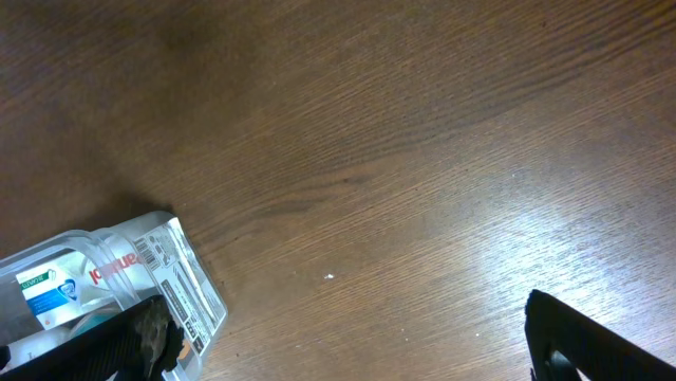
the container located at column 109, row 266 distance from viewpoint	20.2 centimetres
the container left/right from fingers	left: 13.4 centimetres
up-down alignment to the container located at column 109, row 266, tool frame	down: 5.4 centimetres
